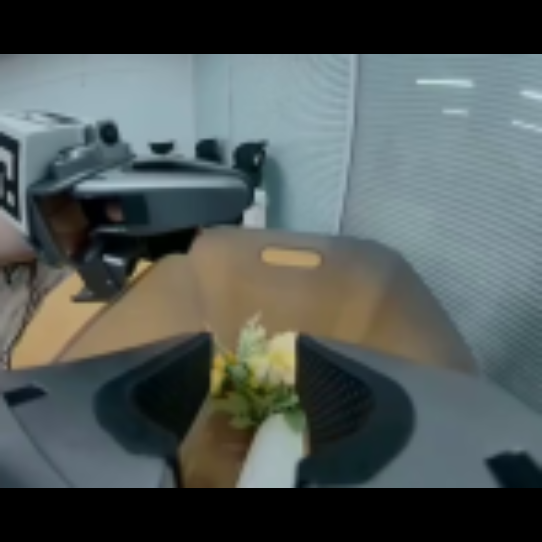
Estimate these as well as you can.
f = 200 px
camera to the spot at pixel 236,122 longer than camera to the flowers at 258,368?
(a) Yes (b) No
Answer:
a
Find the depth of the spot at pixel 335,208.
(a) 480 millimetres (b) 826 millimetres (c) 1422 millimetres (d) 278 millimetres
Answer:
b
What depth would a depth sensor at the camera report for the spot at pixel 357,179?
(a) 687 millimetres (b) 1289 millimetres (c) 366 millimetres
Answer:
a
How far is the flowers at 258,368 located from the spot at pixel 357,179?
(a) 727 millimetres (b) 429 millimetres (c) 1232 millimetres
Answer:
a
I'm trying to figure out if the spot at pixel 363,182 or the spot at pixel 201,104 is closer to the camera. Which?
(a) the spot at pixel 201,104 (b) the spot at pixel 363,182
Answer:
b
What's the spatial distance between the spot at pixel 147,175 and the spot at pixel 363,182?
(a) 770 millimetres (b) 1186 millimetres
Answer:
a
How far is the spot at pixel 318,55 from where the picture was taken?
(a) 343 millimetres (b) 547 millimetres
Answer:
b
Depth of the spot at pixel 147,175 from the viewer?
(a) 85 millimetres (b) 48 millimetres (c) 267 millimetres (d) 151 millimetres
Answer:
a
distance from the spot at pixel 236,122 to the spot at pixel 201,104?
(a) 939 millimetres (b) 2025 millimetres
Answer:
a
